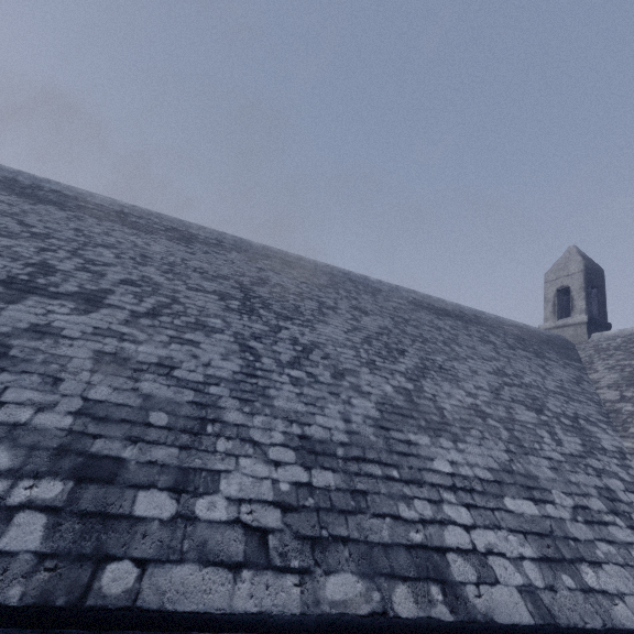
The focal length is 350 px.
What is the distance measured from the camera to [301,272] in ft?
33.3

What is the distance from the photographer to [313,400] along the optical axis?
522cm

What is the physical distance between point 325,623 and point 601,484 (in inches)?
225

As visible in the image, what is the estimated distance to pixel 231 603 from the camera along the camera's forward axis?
2.75 meters

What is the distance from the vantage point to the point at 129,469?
335 centimetres

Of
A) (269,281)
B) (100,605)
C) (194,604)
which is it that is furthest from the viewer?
(269,281)

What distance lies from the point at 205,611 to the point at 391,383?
4471 mm

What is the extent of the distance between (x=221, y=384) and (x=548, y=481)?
5.28 meters

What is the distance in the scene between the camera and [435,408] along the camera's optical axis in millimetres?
6231

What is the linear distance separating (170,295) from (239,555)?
181 inches

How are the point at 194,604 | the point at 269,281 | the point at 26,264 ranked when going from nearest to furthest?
the point at 194,604, the point at 26,264, the point at 269,281

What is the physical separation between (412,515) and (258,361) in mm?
2938

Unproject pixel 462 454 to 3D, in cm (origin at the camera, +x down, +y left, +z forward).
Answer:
(209, -221, 545)

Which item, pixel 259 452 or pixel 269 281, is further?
pixel 269 281

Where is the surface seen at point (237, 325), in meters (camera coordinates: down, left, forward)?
(0.15, 1.44, 6.26)

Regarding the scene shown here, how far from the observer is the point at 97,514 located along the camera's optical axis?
9.62ft

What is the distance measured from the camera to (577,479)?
5995 millimetres

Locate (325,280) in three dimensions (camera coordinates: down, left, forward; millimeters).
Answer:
(-1069, -226, 10268)

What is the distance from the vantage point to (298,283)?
30.4ft

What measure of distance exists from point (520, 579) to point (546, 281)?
14460mm

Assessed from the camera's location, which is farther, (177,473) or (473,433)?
(473,433)

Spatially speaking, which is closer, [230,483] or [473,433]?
[230,483]

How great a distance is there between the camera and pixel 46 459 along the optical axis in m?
3.14
